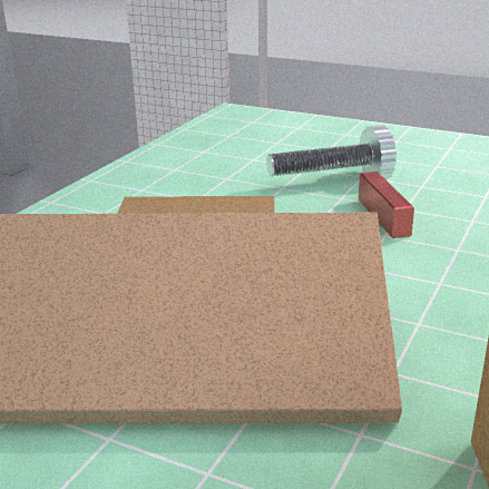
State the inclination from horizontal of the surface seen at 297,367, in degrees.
24
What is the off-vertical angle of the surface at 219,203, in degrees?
90
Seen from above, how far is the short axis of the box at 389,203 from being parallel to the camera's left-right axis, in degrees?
11
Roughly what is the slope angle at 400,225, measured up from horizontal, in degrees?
90
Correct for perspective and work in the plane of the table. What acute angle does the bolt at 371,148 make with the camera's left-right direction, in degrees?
16
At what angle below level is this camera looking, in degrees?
27
